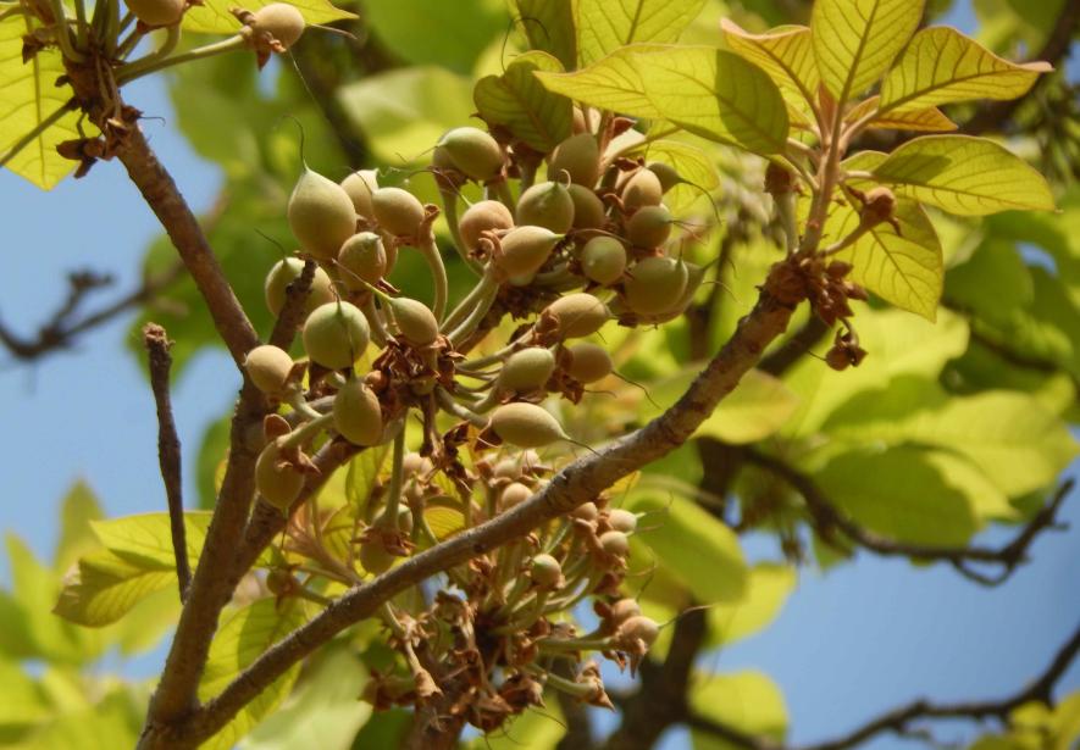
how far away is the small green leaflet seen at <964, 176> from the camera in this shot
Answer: 622 millimeters.
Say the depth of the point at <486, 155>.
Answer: 662 millimeters.
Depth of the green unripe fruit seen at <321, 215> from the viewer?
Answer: 606 millimeters.
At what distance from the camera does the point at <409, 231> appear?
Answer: 628 millimeters.
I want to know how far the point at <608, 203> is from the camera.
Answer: 660 millimeters.
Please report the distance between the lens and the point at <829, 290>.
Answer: 596 millimeters.
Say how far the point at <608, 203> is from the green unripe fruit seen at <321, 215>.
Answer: 95 millimeters.
